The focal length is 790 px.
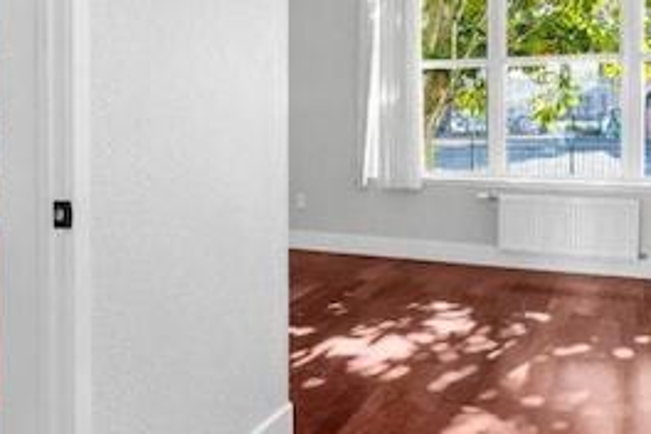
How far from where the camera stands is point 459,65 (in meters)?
5.80

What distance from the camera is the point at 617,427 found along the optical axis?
2.99 m

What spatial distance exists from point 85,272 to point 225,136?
0.69 m

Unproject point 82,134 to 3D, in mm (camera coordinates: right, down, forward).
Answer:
(-495, -169, 1563)

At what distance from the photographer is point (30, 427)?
1635 millimetres

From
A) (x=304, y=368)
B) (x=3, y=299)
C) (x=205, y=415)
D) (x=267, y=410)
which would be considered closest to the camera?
(x=3, y=299)

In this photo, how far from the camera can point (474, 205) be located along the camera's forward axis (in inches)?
230

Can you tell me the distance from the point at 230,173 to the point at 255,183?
0.17 meters

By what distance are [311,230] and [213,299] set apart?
4.16 metres

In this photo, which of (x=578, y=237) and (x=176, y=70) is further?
(x=578, y=237)

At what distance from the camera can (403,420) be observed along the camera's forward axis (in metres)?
2.98

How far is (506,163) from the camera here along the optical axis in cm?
579

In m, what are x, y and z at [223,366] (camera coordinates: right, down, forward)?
(-0.29, 0.40, 2.26)

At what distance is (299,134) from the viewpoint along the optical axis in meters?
6.26

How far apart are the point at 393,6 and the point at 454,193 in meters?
1.44

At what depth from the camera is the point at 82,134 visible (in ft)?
5.13

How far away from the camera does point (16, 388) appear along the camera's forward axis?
1642mm

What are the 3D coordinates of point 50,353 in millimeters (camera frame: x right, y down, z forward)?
(-554, 270, 1593)

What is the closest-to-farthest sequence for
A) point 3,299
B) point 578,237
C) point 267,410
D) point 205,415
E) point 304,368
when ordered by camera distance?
point 3,299
point 205,415
point 267,410
point 304,368
point 578,237

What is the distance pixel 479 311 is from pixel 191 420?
2696mm

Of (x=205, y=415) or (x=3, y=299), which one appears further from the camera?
(x=205, y=415)

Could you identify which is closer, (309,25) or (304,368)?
(304,368)

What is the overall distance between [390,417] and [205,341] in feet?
3.54
